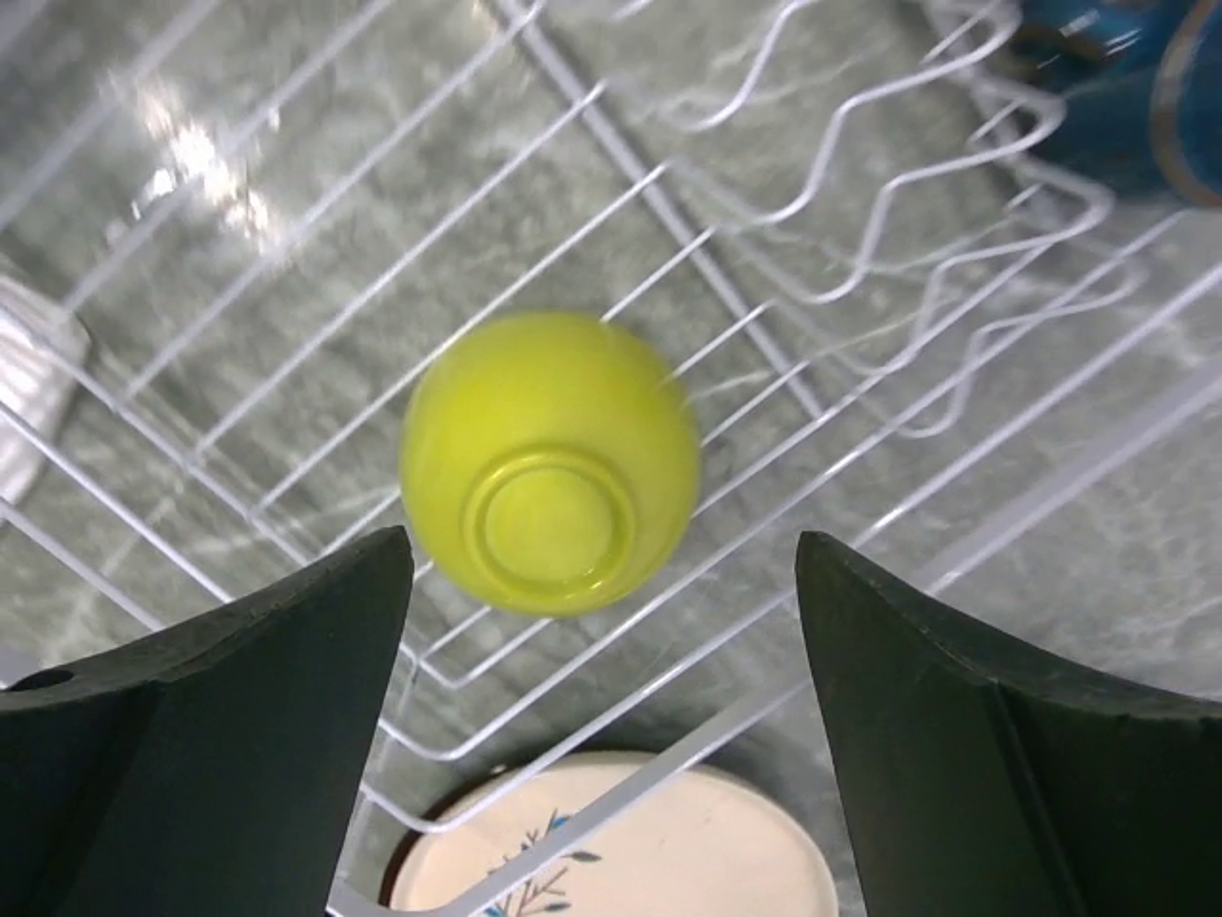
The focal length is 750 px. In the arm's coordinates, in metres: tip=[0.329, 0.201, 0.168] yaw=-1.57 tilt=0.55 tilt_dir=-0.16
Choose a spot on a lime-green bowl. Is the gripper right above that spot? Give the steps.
Lime-green bowl: at (548, 453)
Going straight down, the gripper lands at: (584, 427)
Gap right in the image ≈ -0.011 m
Gap up in the image ≈ -0.006 m
Image right, in the arm's axes = (cos(yaw), sin(yaw)) = (cos(-1.57), sin(-1.57)) = (0.001, -1.000)
Image up, in the arm's axes = (-sin(yaw), cos(yaw)) = (1.000, 0.001)
Move = gap right * image right + gap up * image up = -0.011 * (0.001, -1.000) + (-0.006) * (1.000, 0.001) = (-0.006, 0.011) m
New position = tip + move = (0.329, 0.201) + (-0.006, 0.011) = (0.323, 0.212) m
Distance to move = sqrt((-0.006)^2 + 0.011^2) = 0.013 m
Lined up (within 0.02 m)? 0.013 < 0.02, so yes
